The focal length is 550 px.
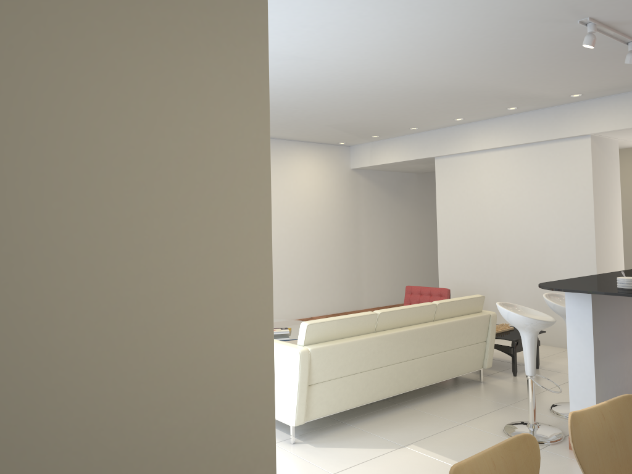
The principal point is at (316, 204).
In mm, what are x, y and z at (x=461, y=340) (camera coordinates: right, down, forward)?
(1425, 1330, 5355)

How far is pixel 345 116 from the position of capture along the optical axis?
758 cm

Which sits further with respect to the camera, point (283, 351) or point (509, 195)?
point (509, 195)

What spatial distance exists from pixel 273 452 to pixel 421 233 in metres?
9.72

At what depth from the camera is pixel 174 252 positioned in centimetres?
188

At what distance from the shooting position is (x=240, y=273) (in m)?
2.03

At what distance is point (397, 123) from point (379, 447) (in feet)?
16.8

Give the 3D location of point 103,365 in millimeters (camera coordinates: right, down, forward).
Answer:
(-665, 504, 1709)

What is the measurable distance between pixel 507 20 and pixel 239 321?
330 centimetres

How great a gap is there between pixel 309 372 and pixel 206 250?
8.22 feet

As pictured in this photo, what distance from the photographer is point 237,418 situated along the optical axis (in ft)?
6.55

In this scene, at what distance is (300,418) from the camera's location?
13.6ft

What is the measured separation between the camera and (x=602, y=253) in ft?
23.0

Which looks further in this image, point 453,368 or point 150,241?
point 453,368

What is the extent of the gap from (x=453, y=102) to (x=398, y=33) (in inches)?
108

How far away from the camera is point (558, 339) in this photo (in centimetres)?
725

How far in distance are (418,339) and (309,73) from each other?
2.76 meters

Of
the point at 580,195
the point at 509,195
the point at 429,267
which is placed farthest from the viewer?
the point at 429,267

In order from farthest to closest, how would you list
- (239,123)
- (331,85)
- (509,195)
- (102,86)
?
(509,195)
(331,85)
(239,123)
(102,86)

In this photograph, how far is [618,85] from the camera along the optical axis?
20.3 feet

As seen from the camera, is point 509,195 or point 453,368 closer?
point 453,368

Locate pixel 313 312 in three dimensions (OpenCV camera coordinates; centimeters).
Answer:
(-5, 190, 960)

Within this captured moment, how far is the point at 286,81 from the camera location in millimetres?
5719
